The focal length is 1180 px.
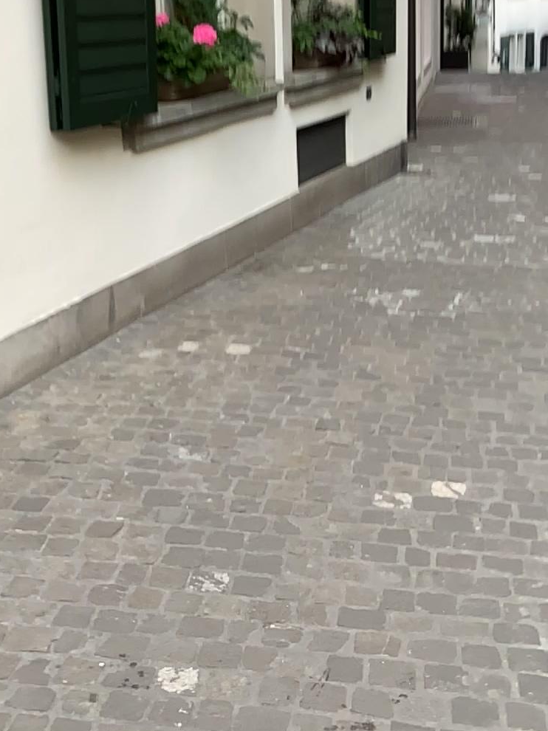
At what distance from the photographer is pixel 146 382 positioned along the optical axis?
14.0 ft

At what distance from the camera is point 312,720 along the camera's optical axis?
94.1 inches

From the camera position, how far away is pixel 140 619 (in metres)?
2.74

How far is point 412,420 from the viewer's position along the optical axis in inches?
156

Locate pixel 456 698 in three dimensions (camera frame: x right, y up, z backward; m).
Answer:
(0.38, -0.69, -2.48)

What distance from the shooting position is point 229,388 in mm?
4230

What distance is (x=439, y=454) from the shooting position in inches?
146

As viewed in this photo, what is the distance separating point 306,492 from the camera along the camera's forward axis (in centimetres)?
342

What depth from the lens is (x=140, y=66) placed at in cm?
484

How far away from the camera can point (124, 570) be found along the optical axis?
9.70ft
